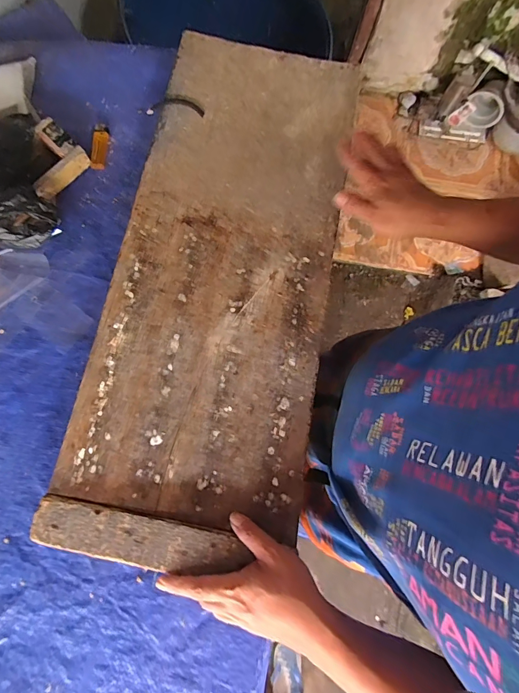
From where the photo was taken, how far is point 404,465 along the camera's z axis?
1.028ft

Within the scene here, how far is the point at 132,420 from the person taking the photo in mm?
447

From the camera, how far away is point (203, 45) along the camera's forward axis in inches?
22.22

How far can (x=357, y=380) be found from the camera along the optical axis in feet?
1.385

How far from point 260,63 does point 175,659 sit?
33.17 inches

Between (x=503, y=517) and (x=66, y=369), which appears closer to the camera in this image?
(x=503, y=517)

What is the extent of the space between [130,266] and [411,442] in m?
0.393

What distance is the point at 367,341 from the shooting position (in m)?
0.736

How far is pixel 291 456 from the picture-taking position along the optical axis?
46.1 centimetres

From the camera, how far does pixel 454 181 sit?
1556mm

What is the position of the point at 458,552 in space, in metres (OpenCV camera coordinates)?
(0.112, 0.118, 0.235)

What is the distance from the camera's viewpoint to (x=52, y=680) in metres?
0.423

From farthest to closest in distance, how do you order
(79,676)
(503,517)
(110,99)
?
(110,99)
(79,676)
(503,517)

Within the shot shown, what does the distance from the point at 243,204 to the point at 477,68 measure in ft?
4.890

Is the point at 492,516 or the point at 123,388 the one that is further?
the point at 123,388

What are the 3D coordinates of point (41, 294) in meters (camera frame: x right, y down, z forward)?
(-0.330, -0.081, 0.511)

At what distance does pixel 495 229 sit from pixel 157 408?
44.7 cm

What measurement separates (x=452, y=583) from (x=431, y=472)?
68mm

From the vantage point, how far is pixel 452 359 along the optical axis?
313mm

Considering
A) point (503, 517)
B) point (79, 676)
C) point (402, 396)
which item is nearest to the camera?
point (503, 517)

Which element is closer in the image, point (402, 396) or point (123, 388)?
point (402, 396)

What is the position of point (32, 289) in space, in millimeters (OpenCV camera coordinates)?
(-344, -88, 507)

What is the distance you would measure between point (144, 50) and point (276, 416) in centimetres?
66.5
